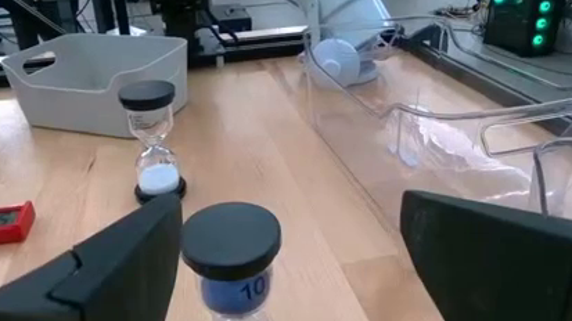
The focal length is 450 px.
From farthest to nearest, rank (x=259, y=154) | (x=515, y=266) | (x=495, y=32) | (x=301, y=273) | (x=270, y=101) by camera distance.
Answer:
1. (x=495, y=32)
2. (x=270, y=101)
3. (x=259, y=154)
4. (x=301, y=273)
5. (x=515, y=266)

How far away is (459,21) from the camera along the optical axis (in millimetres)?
4275

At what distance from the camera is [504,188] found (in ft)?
1.326

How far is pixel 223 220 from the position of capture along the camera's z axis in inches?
8.19

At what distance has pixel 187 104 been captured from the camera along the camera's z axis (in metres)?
0.579

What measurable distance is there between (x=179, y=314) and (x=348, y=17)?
1.423ft

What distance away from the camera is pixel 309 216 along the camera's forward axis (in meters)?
0.373

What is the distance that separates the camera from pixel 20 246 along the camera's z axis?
341 millimetres

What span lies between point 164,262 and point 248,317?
5.02 inches

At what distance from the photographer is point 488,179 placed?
16.44 inches

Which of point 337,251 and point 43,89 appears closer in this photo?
point 337,251

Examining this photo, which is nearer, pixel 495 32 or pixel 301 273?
pixel 301 273

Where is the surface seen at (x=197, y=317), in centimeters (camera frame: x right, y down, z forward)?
(-5.6, 9.9, 28.5)

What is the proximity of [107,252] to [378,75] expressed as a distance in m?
0.618

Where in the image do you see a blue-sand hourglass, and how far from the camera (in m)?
(233,291), 0.192 m

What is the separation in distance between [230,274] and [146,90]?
0.709 feet

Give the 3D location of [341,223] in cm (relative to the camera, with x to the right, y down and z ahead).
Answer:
(4.3, 5.0, 36.6)

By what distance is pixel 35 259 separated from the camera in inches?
12.95
